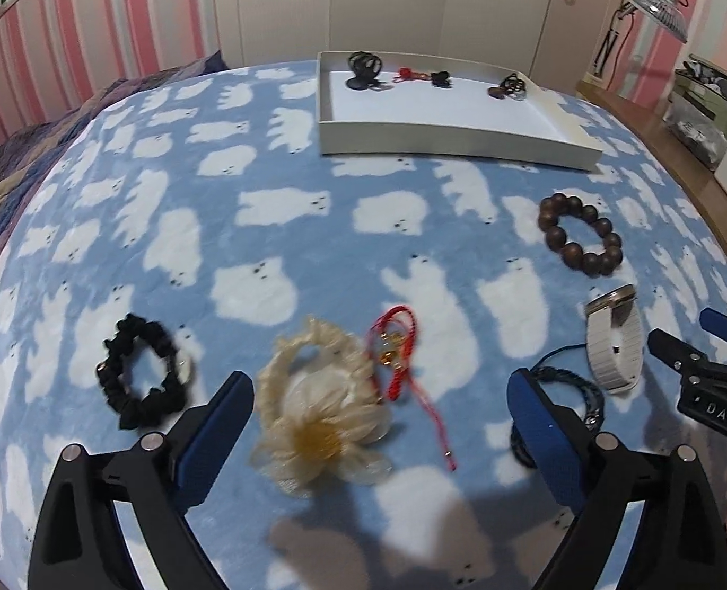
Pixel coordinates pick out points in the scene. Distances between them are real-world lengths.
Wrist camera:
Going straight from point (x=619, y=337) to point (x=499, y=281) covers four inches.
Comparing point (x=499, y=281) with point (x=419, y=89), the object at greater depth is point (x=419, y=89).
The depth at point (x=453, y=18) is thirty-three inches.
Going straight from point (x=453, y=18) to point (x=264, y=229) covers forty-six inches.
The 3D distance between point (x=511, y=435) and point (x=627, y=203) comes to thirteen inches.
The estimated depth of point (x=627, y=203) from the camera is eleven inches.
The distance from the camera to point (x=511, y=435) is six inches.
